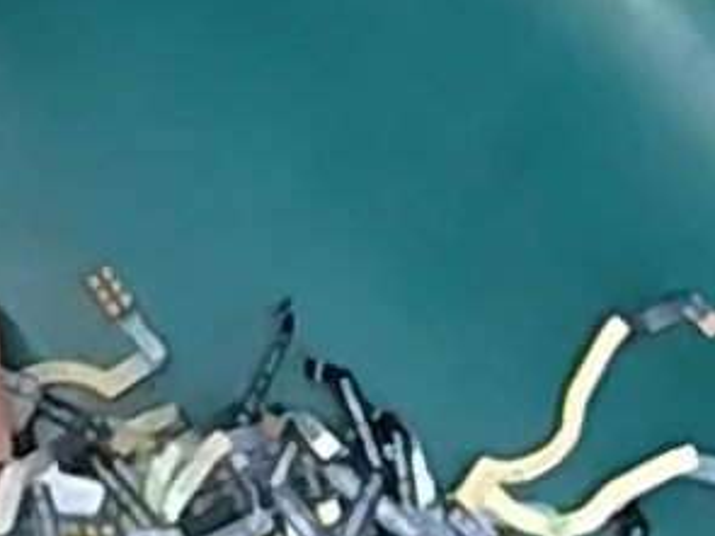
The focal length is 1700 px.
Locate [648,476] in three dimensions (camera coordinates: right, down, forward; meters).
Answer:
(0.043, 0.031, 0.262)

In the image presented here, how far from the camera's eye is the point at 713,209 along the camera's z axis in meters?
0.271

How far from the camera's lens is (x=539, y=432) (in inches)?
10.35

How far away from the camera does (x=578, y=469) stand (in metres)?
0.262

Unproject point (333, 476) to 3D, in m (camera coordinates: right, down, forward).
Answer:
(-0.004, 0.031, 0.252)

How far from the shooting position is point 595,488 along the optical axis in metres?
0.261

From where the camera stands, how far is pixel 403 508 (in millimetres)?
252

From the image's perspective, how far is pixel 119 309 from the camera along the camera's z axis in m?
0.259

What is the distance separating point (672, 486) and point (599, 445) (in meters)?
0.012

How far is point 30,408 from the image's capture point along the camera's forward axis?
0.253 metres

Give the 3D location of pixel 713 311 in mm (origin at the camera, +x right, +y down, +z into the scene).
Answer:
(54, 7, 269)

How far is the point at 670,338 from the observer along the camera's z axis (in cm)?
26.8

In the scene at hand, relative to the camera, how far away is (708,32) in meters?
0.275
